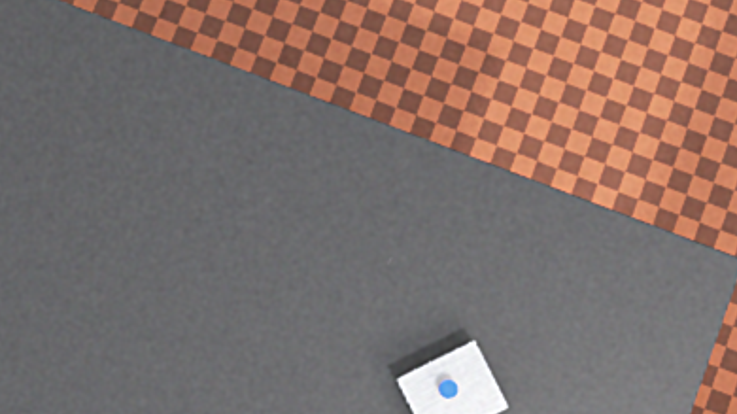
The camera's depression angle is 79°.
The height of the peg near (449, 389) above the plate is 1.1 centimetres.
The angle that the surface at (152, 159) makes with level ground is 0°.
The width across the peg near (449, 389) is 1.6 centimetres.
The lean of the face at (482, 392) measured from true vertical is 90°.
